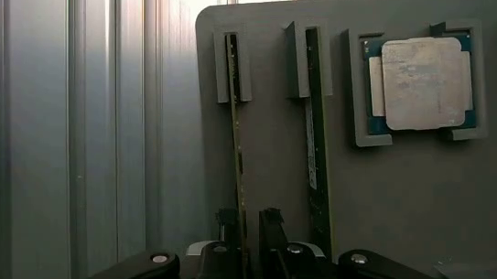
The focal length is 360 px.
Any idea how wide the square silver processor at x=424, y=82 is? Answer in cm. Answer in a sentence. Side to side, the width of the square silver processor at x=424, y=82 is about 4.9cm.
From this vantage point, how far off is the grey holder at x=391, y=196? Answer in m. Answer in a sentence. The grey holder at x=391, y=196 is at a depth of 0.182m.
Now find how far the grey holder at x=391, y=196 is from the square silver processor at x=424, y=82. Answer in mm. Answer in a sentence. Measured in 3D, the distance from the square silver processor at x=424, y=82 to the grey holder at x=391, y=196 is 60mm.
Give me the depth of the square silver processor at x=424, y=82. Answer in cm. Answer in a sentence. Relative to the camera, the square silver processor at x=424, y=82 sits at a depth of 16.9cm.
